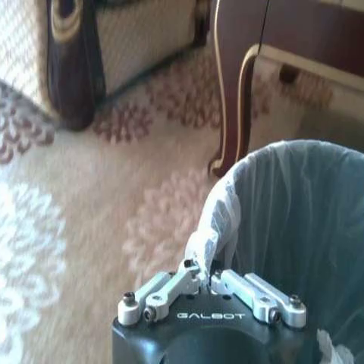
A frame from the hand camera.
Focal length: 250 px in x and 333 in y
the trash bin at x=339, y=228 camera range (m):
0.255
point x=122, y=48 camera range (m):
0.905
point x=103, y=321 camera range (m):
0.497
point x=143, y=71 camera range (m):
1.054
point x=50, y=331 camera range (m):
0.480
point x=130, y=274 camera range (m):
0.560
